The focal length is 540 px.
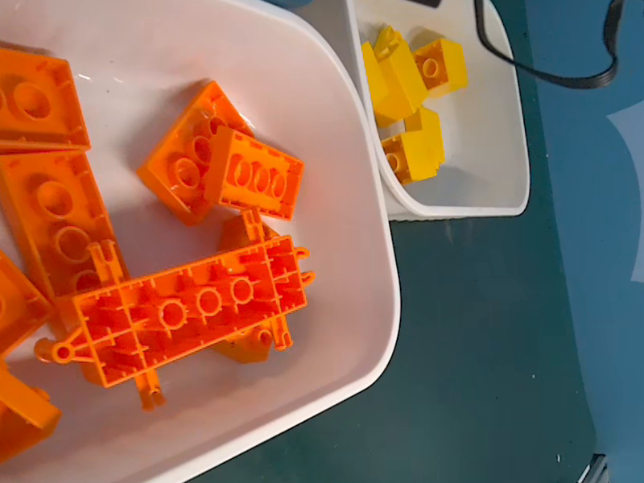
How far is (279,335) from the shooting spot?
0.251 metres

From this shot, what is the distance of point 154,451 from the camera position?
198 millimetres

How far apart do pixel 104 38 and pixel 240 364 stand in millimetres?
142

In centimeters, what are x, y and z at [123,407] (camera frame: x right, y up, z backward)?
(-8.2, -6.6, -23.2)

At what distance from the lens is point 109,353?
21.0 cm

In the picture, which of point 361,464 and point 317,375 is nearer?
point 317,375

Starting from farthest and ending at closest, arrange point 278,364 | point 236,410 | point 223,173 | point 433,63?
point 433,63, point 278,364, point 223,173, point 236,410

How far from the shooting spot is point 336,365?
276mm

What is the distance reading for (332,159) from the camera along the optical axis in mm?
305

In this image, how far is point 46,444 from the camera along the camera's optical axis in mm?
206

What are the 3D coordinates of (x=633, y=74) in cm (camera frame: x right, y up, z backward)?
(40.5, 19.9, -69.7)

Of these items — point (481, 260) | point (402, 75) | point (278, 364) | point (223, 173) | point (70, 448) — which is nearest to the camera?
point (70, 448)

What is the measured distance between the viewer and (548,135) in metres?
0.766

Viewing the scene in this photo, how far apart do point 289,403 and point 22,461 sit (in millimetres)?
96

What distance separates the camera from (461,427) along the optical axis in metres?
0.442

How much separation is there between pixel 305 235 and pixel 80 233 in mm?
124

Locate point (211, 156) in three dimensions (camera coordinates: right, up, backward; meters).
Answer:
(-0.051, 0.035, -0.280)

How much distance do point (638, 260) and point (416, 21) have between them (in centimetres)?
47.9

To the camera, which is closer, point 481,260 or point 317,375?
point 317,375

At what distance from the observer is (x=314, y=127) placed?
305mm

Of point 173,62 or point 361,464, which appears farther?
point 361,464

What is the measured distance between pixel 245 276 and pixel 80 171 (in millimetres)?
71

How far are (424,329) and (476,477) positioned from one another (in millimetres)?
144
